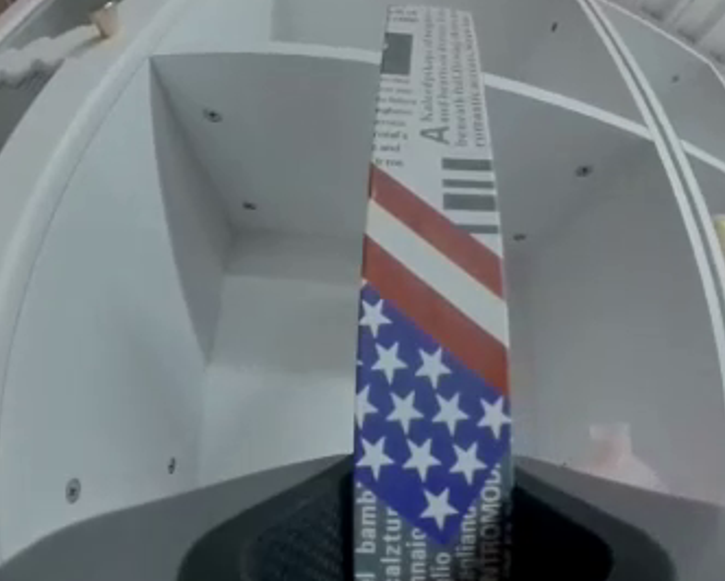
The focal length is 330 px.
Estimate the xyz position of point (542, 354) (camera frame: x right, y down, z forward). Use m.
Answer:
(0.205, 0.075, 0.337)

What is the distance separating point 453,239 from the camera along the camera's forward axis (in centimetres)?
8.5

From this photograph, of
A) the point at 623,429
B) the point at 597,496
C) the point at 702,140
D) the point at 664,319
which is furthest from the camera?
the point at 702,140

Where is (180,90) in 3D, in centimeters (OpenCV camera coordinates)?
(-14.0, -14.7, 21.6)

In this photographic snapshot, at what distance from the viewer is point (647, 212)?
0.651 ft

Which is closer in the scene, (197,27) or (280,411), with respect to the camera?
(197,27)

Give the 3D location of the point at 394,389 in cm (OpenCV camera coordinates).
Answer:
(0.7, 2.4, 7.6)

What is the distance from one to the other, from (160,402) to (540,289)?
0.41 metres

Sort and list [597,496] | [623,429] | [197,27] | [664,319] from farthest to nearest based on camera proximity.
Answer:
[197,27]
[664,319]
[623,429]
[597,496]

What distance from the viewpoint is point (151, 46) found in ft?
0.61

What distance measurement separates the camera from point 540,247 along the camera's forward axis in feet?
1.18

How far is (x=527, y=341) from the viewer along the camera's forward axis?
0.36 metres

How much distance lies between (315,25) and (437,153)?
0.49 metres

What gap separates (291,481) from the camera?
0.239 feet

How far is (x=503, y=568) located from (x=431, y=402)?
0.148ft

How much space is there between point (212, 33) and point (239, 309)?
28.4cm

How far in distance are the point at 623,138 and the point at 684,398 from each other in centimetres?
20.4

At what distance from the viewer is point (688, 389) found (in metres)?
0.15

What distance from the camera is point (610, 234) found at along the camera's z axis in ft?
0.79

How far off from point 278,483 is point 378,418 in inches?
1.13

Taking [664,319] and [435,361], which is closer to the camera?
[435,361]

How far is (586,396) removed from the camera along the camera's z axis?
9.83 inches

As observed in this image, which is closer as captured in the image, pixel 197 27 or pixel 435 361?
pixel 435 361
